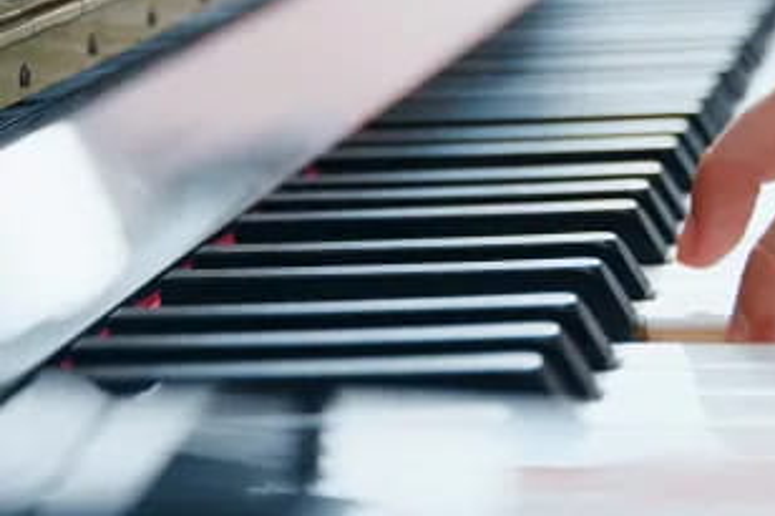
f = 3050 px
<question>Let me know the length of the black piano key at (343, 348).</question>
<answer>3.4 inches.</answer>
